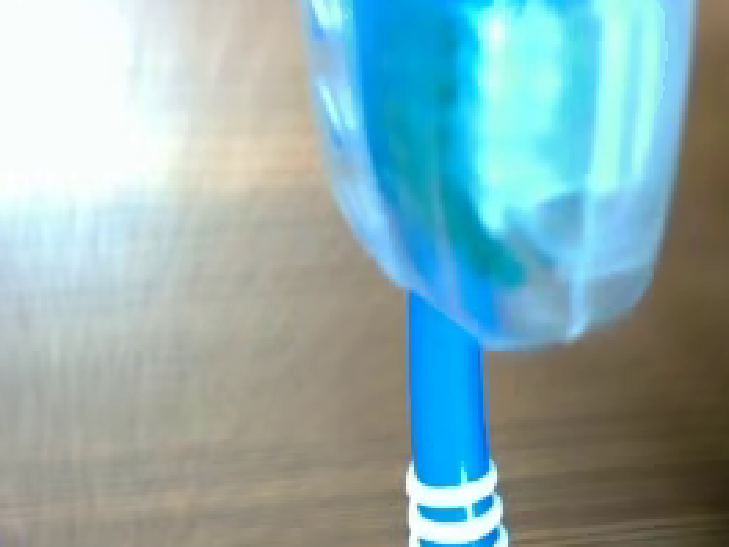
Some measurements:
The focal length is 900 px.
depth at the surface at (363, 261) (centimetres): 19
the surface at (352, 471) distance from lens (centimetres): 20
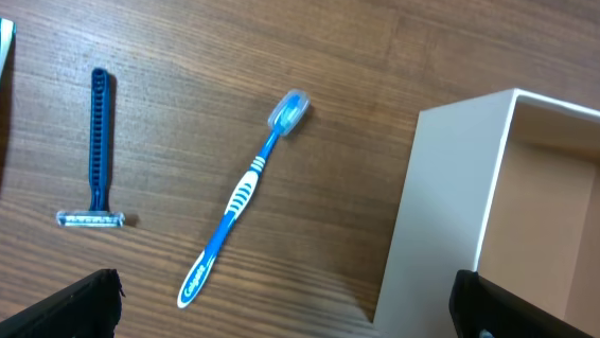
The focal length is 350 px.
depth at the surface at (270, 303) (centimetres): 28
the surface at (100, 234) distance from lens (centimetres): 25
